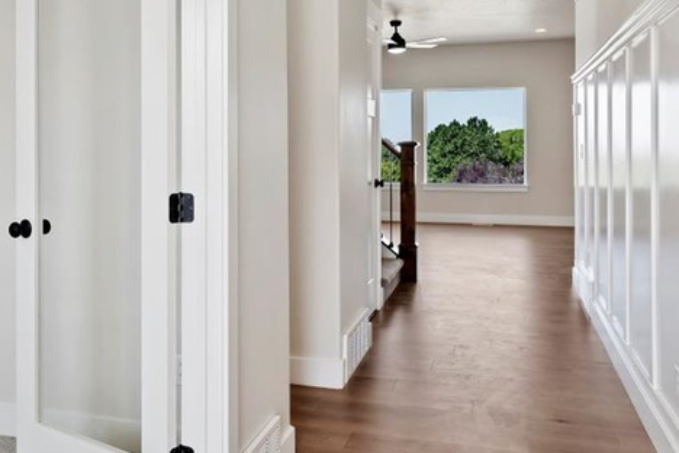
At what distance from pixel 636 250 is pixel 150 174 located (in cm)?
244

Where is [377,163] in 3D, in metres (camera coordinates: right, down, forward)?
(0.28, -0.50, 5.77)

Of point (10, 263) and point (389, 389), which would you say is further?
point (389, 389)

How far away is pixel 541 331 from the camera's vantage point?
5.09 meters

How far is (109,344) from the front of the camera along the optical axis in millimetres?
2445

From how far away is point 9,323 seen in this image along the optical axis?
3.02 m

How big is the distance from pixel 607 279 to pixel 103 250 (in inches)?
132

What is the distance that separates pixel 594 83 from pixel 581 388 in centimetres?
214

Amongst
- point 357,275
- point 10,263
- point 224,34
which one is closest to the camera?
point 224,34

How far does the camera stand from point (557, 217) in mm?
11593

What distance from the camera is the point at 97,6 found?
2320 mm

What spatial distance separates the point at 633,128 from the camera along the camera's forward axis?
360cm

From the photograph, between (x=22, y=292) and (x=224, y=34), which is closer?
(x=224, y=34)

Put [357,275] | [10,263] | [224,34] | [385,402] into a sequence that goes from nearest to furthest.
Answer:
[224,34] < [10,263] < [385,402] < [357,275]

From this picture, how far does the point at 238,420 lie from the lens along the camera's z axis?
7.58ft

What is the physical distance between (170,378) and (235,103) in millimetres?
832

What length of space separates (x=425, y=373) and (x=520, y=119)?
820 cm

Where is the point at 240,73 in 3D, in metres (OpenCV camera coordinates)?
(-0.31, -0.47, 2.22)

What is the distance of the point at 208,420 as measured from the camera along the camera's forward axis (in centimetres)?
218

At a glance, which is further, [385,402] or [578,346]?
[578,346]

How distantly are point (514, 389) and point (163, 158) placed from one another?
246 cm

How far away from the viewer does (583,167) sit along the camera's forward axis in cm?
588

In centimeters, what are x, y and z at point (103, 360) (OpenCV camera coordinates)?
(-80, 45, 247)
